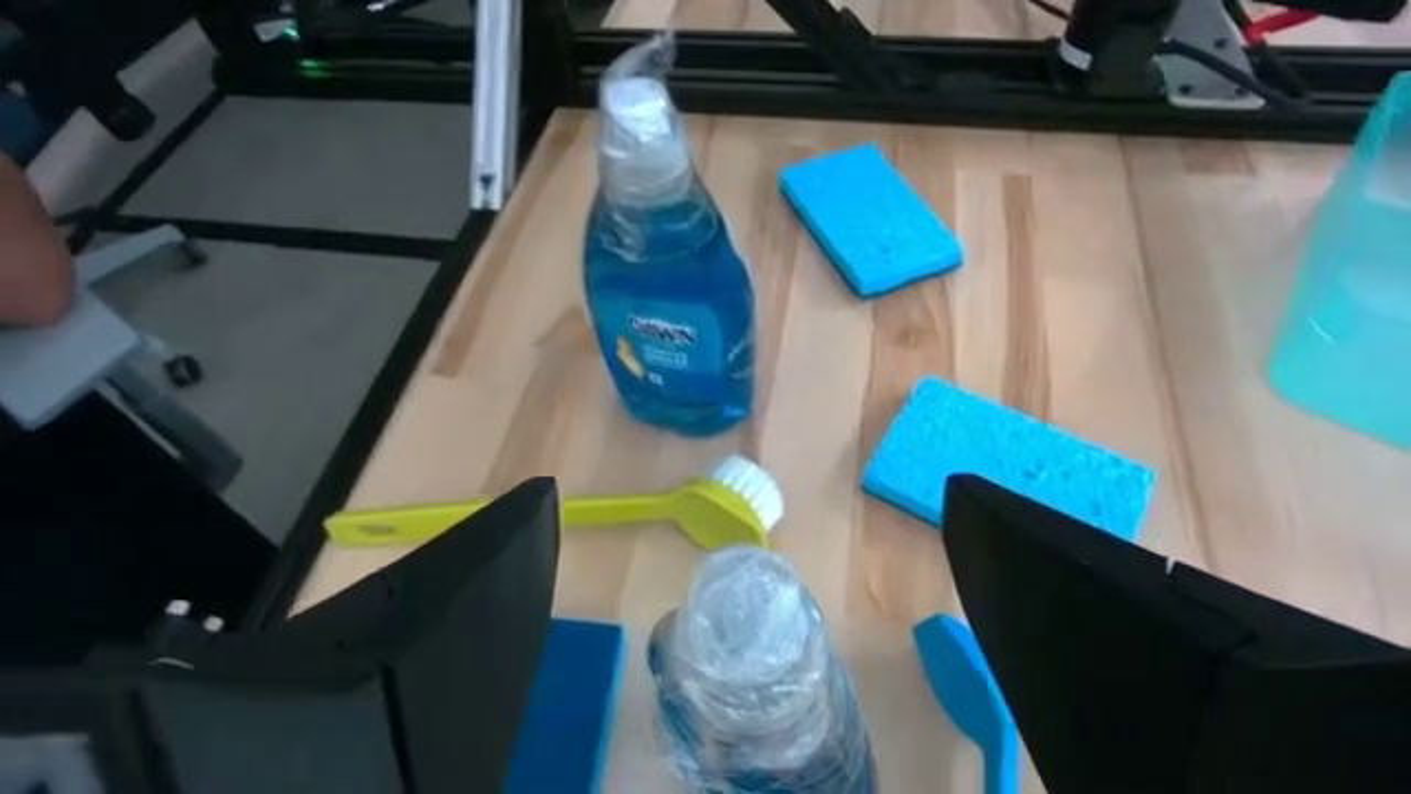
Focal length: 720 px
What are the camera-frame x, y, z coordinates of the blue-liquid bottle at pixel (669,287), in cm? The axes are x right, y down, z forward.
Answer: (-1.2, -4.0, 26.4)
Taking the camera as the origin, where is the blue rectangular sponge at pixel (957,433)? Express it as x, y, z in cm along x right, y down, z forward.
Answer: (11.3, 1.6, 31.5)
